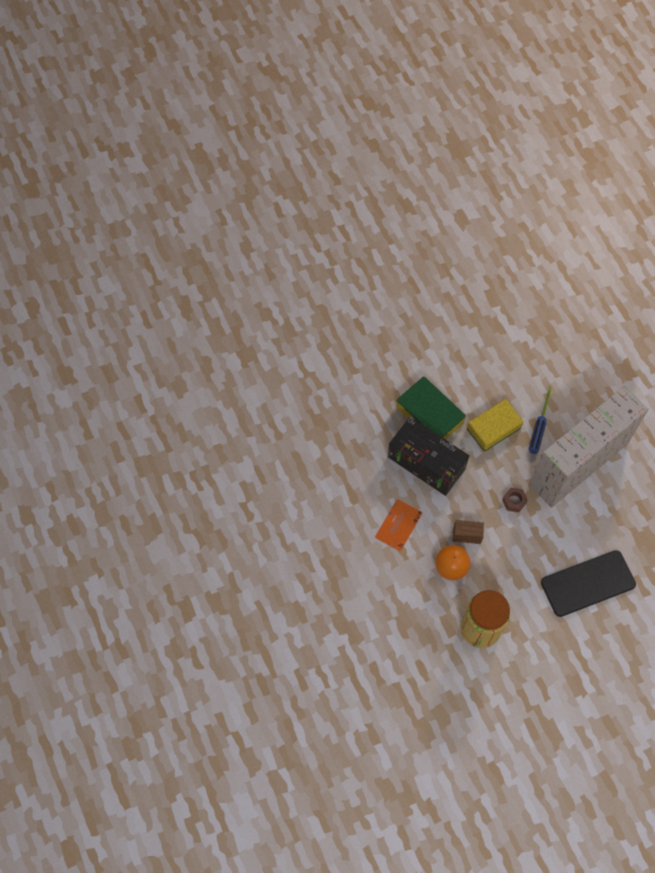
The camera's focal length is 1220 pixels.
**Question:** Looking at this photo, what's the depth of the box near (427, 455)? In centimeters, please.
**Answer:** 219 cm.

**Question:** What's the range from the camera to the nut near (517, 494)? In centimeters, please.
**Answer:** 222 cm.

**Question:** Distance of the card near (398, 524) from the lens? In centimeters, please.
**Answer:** 221 cm.

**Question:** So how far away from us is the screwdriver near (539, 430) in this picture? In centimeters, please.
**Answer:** 227 cm.

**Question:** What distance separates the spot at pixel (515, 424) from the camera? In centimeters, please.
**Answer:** 226 cm.

